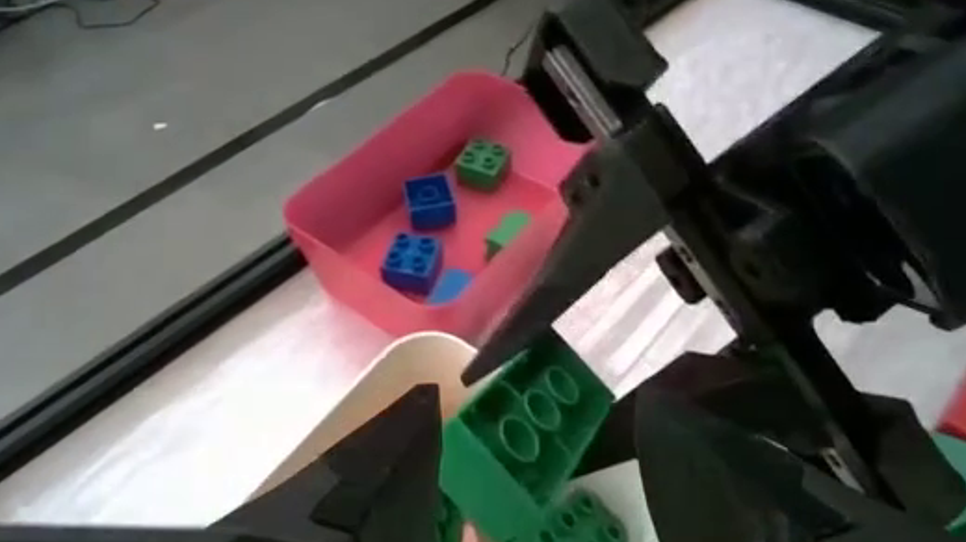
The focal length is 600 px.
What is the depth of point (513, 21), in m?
2.186
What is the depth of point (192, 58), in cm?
210.6
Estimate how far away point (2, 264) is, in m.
1.566
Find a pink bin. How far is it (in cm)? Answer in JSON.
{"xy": [359, 186], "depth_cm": 38.7}
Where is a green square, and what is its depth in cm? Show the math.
Location: (483, 160)
Edges: (473, 190), (490, 139)
Apparent span = sqrt((490 - 473)**2 + (190 - 139)**2) = 54 px
True span ~ 4.0 cm
Depth = focal length * true span / apparent span = 600 * 4.0 / 54 = 44.4 cm
